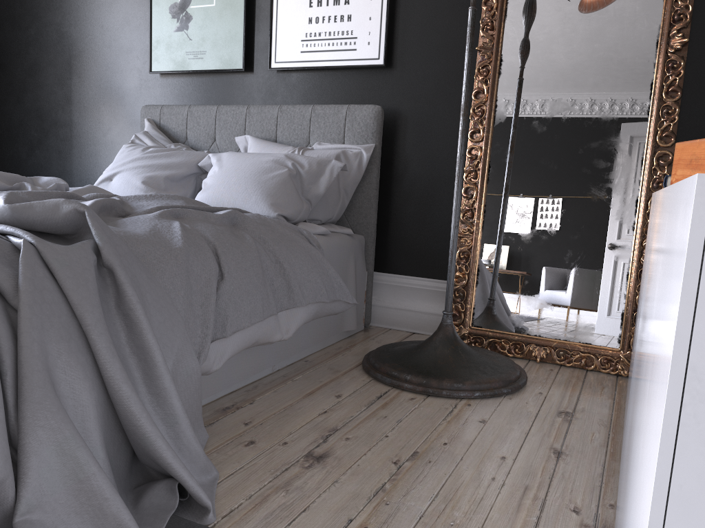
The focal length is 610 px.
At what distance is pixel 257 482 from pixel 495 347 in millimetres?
1817

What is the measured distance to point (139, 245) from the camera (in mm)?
1947

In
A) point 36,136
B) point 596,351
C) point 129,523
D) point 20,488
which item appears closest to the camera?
point 20,488

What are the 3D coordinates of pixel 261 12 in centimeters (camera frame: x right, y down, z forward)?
(-57, -166, 383)

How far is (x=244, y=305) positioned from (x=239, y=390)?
0.46 m

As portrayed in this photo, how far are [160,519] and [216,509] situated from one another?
0.16 meters

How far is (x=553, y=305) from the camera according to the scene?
310cm

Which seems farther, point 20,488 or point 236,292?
point 236,292

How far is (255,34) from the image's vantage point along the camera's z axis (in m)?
3.87

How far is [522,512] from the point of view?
1.66 metres

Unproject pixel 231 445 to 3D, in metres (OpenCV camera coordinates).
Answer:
(-0.39, 0.55, 1.97)

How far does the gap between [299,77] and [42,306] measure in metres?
2.71

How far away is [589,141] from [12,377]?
8.82 feet

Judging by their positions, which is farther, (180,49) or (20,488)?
(180,49)

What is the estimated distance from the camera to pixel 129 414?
1.49 metres

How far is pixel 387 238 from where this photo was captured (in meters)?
3.65

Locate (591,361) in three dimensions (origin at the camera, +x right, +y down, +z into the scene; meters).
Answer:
(1.18, 0.42, 3.01)

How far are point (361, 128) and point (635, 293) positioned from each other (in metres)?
1.68

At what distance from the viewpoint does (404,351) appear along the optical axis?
287 cm

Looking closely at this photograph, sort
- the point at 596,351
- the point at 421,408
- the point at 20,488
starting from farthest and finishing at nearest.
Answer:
the point at 596,351 > the point at 421,408 > the point at 20,488

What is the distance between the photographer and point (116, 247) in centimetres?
173

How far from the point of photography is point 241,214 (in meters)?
2.65

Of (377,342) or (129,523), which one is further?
(377,342)
